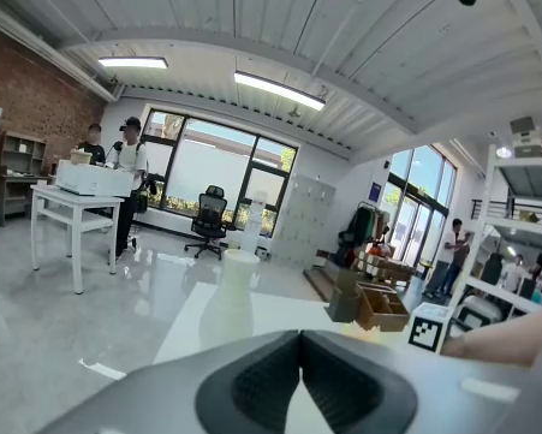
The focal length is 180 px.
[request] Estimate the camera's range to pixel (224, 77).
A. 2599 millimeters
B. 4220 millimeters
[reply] A
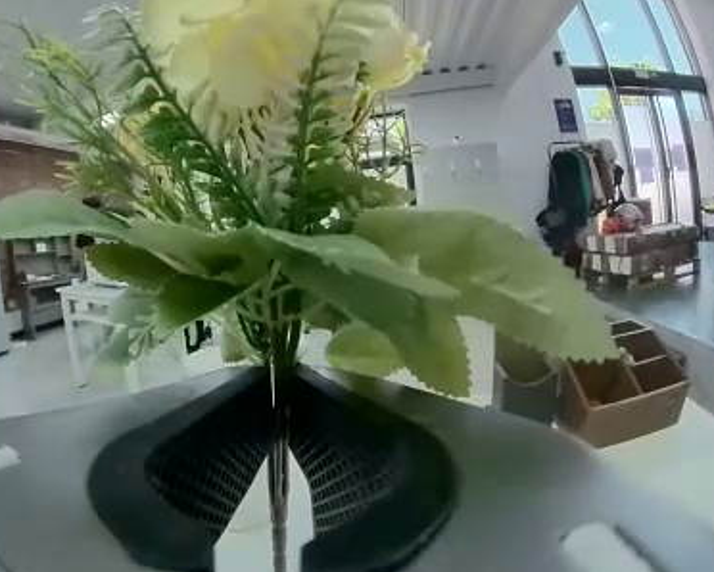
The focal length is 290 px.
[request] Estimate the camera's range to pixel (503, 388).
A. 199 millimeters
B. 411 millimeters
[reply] B
